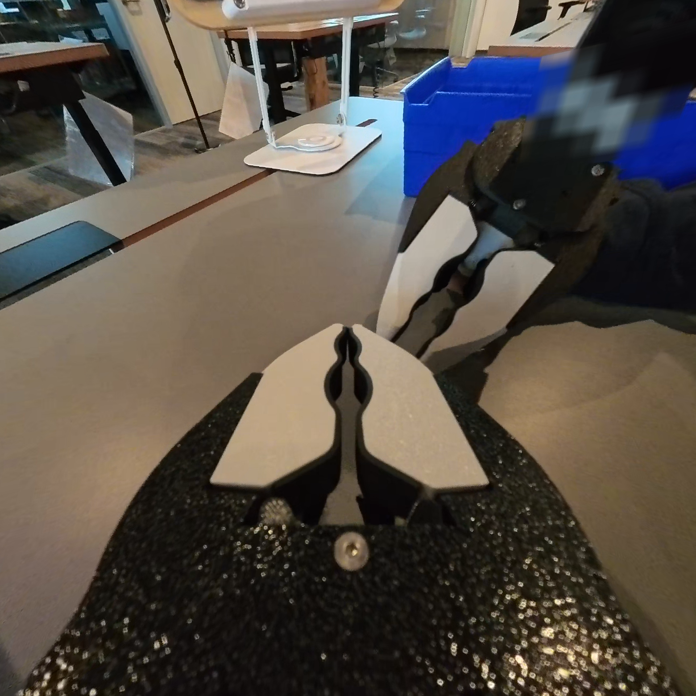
estimated depth of the blue plastic bin near column 452, row 132	12 inches
the spot at pixel column 514, row 53 distance from viewpoint	52 inches
the spot at pixel column 16, row 140 depth	104 inches
which nearer the spot at pixel column 524, row 323 vs the spot at pixel column 233, row 543	the spot at pixel column 233, row 543
dist the spot at pixel column 514, row 53 to the blue plastic bin near column 452, row 132	65 inches
